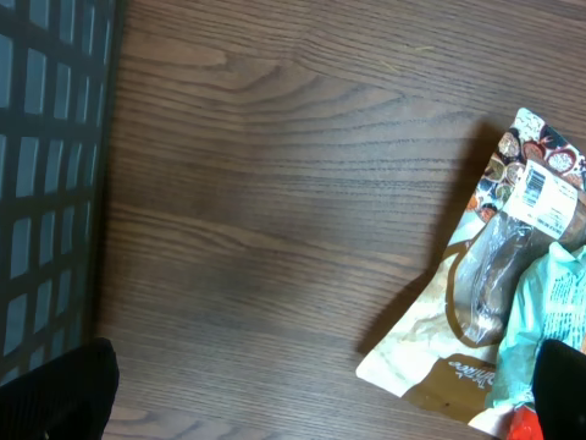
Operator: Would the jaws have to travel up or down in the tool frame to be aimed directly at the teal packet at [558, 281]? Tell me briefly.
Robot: The gripper should go down.
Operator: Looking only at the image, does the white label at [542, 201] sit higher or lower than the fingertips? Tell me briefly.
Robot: In the image, the white label at [542, 201] appears higher than the fingertips.
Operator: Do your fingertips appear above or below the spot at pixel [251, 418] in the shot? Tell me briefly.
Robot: The fingertips appear above the spot at pixel [251, 418] in the shot.
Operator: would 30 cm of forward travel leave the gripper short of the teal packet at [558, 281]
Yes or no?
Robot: no
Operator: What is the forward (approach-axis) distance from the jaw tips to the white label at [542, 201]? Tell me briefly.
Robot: Something like 17.7 cm.
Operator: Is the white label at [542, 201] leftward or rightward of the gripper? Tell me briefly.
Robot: Easy: right.
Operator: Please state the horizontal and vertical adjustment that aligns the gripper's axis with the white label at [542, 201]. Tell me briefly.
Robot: It's 15.2 cm right and 3.4 cm down.
